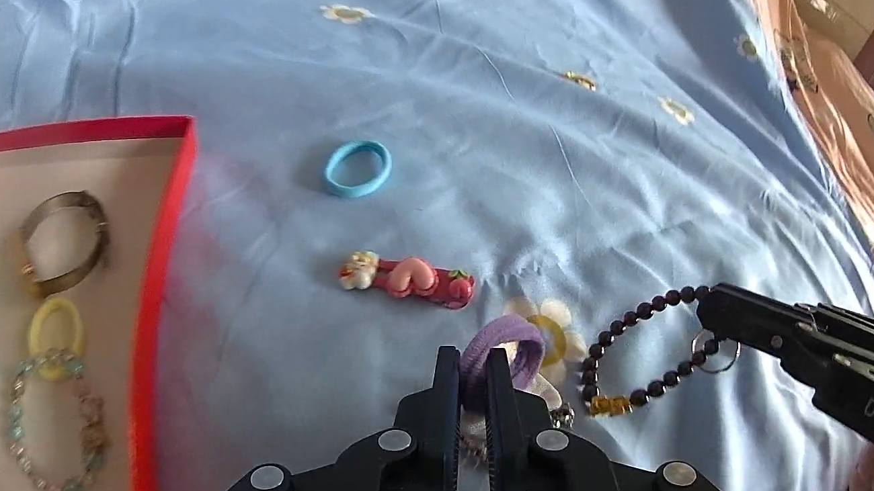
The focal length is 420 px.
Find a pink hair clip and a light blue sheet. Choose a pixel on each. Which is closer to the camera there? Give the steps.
Pink hair clip: at (412, 275), depth ~ 17.9 cm
Light blue sheet: at (587, 184), depth ~ 25.6 cm
Compare the depths: 17.9 < 25.6
Closer: pink hair clip
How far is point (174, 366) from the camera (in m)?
0.13
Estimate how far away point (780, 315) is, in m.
0.13
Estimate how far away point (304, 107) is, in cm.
22.8
